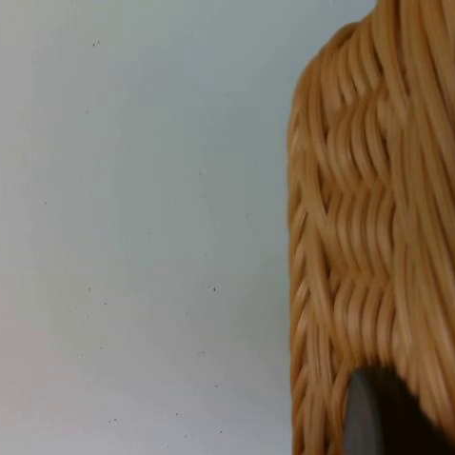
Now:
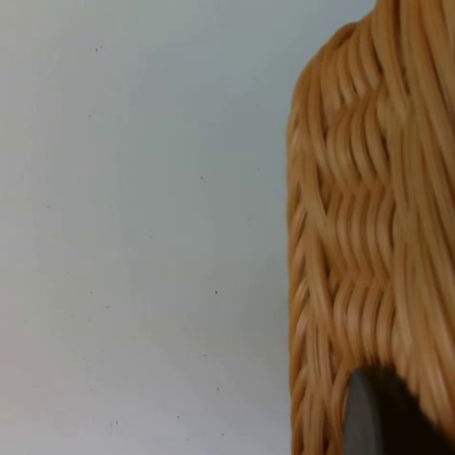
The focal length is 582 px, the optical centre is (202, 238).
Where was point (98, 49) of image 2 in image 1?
[95, 47]
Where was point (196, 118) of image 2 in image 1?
[194, 116]
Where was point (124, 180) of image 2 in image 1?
[122, 178]
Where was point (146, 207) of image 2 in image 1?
[144, 205]
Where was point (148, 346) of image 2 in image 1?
[146, 345]
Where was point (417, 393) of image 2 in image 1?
on the gripper
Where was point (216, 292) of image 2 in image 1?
[215, 290]
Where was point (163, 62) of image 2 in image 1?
[161, 59]
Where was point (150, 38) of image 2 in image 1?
[148, 35]
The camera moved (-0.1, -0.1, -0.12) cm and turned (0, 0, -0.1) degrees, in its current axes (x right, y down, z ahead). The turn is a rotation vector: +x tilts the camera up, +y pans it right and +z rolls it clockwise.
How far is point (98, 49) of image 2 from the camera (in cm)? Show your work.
Same point in image 1: (95, 47)
Lens distortion: small
Corrected for the turn = (95, 47) rotated by (0, 0, 0.1) degrees = (95, 47)
Shift in x = 95 − 98 = -3 px, too small to triangulate
Depth ≈ 29.5 cm
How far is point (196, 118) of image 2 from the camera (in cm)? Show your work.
Same point in image 1: (194, 116)
Lens distortion: small
Corrected for the turn = (194, 116) rotated by (0, 0, 0.1) degrees = (194, 116)
Shift in x = 194 − 196 = -2 px, too small to triangulate
Depth ≈ 32.0 cm
